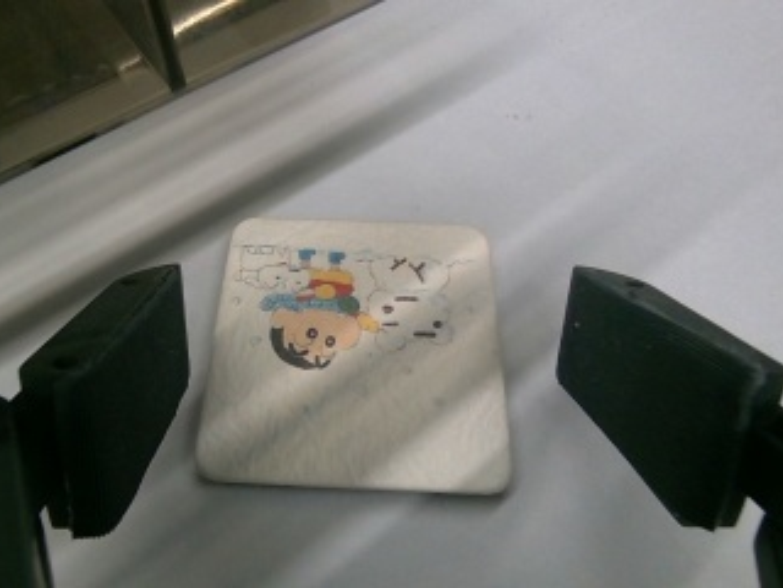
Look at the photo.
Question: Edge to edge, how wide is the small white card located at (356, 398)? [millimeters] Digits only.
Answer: 57

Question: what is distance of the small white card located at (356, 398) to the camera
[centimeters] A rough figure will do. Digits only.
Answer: 10

